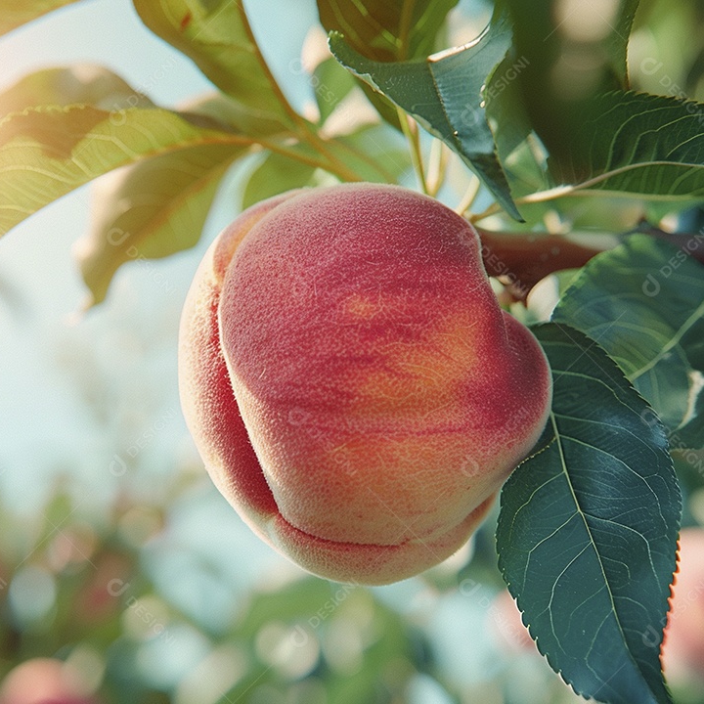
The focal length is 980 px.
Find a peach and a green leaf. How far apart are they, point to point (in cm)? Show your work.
Peach: pixel (356, 380), depth ≈ 18.2 cm
Green leaf: pixel (28, 182), depth ≈ 20.8 cm
Difference across the image ≈ 7.8 cm
Depth difference = 20.8 - 18.2 = 2.6 cm
Total distance = √(difference across the image² + depth difference²) = √(7.8² + 2.6²) = 8.2 cm
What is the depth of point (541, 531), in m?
0.188
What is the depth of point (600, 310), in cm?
22.5
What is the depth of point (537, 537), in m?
0.187
